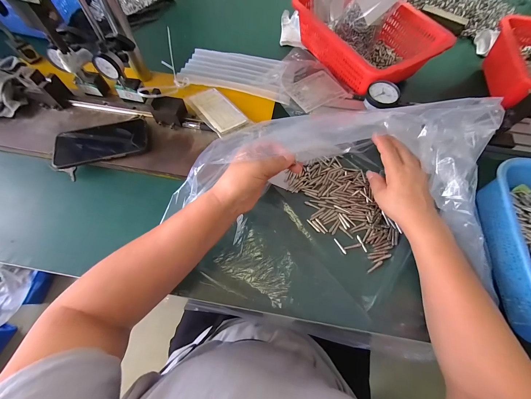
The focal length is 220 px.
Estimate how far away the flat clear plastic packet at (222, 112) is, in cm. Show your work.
Opposite edges: (184, 99), (251, 122)
Physical span ≈ 14.0 cm
Span in the image = √((251 - 184)² + (122 - 99)²) = 71 px
Depth = focal length × physical span / span in the image = 220 × 14.0 / 71 = 43.4 cm
